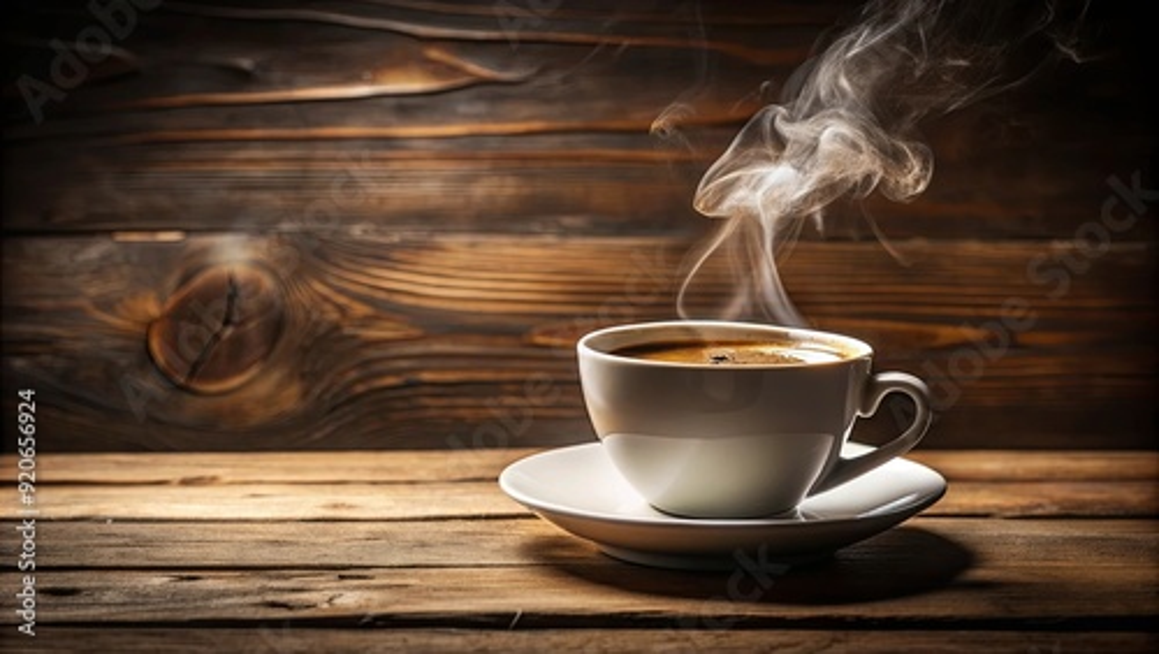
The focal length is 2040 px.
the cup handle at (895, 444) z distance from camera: 0.69 m
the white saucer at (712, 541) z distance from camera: 0.65 m
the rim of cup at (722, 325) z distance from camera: 0.74 m
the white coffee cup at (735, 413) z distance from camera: 0.66 m
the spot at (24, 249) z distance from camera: 0.86 m
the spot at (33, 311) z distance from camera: 0.87 m
